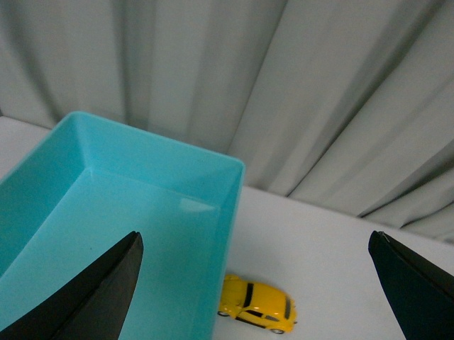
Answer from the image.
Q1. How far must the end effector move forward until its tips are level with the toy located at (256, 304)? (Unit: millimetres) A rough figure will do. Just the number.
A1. 132

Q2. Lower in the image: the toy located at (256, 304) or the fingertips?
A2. the toy located at (256, 304)

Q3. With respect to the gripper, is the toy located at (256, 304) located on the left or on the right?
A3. right

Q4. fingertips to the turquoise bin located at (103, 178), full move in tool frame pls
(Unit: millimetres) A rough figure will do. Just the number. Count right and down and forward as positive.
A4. (-201, +157, +300)

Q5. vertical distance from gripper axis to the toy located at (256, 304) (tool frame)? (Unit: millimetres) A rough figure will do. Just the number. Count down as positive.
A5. +228

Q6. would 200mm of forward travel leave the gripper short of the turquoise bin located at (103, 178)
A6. yes

